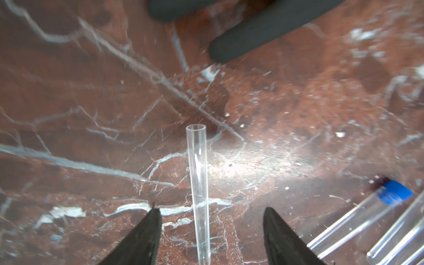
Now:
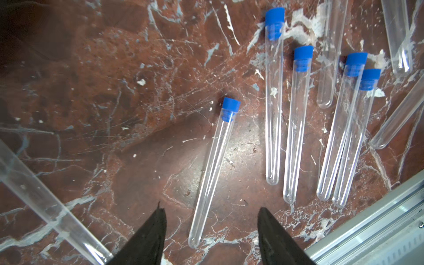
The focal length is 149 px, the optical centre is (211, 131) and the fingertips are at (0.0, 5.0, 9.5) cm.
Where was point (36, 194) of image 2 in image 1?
[195, 181]
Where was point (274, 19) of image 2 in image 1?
out of view
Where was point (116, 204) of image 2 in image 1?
[243, 217]
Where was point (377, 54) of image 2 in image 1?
out of view
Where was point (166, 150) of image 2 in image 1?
[313, 196]
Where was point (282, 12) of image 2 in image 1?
out of view
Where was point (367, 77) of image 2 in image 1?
out of view
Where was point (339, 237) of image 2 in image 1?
out of view
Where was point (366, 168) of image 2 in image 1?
out of view
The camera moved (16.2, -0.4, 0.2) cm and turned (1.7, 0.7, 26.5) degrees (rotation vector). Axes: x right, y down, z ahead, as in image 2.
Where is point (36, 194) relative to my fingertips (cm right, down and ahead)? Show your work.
Same point in image 1: (195, 181)
Lens distortion: small
With the camera's turn undone = (195, 181) rotated by (-1.7, -0.7, -26.5) degrees = (218, 188)
Shift in x = 218 − 36 = 182 px
Pixels from centre = 218 − 211 = 7 px
Depth = (focal length × move right − pixels from centre × move ahead) / shift = (149 × 16.2 − 7 × 0.2) / 182 = (2413.8 − 1.4) / 182 = 2412.4 / 182 = 13.3 cm
Right of the camera ≈ -15.7 cm
Down from the camera ≈ 5.2 cm
From the fingertips = (right, down, depth) − fingertips = (-15.7, 5.2, 13.3) − (0.0, 5.0, 9.5) = (-15.7, 0.2, 3.8) cm
Between the fingers? no
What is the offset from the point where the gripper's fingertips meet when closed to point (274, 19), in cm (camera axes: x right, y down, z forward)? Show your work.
Same point in image 1: out of view, so can't triangulate
Depth ≈ 12.5 cm
Right of the camera ≈ 5.3 cm
Down from the camera ≈ -8.9 cm
From the fingertips = (right, down, depth) − fingertips = (5.3, -8.9, 12.5) − (0.0, 5.0, 9.5) = (5.3, -13.9, 3.0) cm
Between the fingers? no
